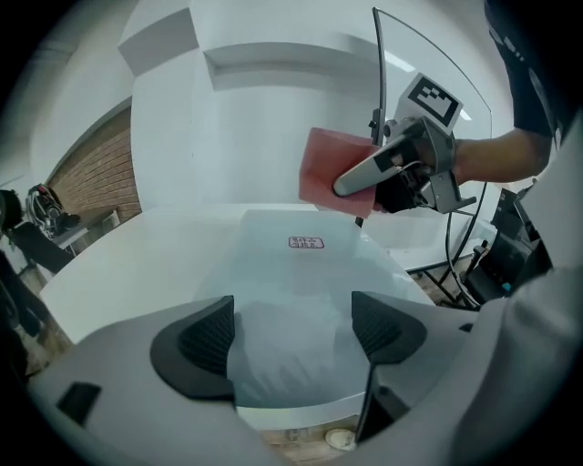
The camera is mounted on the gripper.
**Depth to the surface at 292,294, please. I need it in metres. Return JSON.**
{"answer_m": 0.103}

**Estimate how far from the lens the surface at 310,273 is. I need it in metres. Return JSON.**
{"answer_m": 0.119}

**Give me the depth of the surface at 359,342. I need it in metres. Return JSON.**
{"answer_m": 0.069}

**Camera-to-surface at 288,160 range (metres)? Return JSON.**
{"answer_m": 0.652}

**How far does the camera sit from the surface at 251,265 (metres)? Return JSON.**
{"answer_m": 0.123}

**How far is the surface at 364,318 from where the picture was taken (metres)? Return JSON.**
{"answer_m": 0.067}

**So how far away from us is the surface at 292,143 in this picture (metres)? Return JSON.**
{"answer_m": 0.620}

**Could you tell me how far apart the surface at 359,342 and the surface at 251,265 really are (metres)? Return JSON.**
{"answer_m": 0.106}

